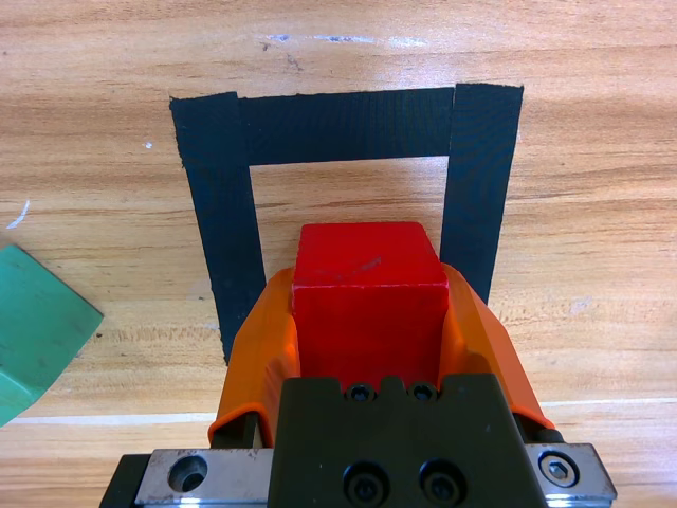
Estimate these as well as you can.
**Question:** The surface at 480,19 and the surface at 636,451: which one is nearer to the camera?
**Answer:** the surface at 480,19

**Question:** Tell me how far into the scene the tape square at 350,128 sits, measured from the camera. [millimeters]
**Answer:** 125 mm

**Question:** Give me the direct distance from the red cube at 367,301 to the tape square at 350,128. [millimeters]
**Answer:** 53 mm

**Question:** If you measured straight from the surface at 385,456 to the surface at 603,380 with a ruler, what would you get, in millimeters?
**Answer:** 153 mm

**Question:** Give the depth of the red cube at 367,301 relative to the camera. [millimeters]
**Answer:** 106 mm

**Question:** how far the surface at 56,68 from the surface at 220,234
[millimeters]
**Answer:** 65 mm

